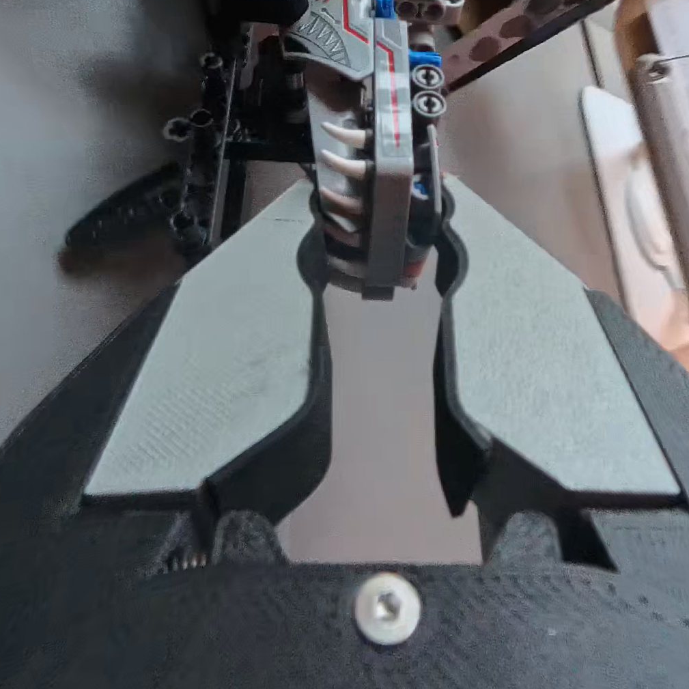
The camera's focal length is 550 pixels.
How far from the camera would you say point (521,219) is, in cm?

31.3 centimetres

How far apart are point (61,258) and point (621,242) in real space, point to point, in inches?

15.5 inches

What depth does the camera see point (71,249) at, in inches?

5.9 inches

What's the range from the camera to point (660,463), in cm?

6.9 centimetres

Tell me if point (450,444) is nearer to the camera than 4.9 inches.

yes

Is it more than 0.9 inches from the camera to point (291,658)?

yes

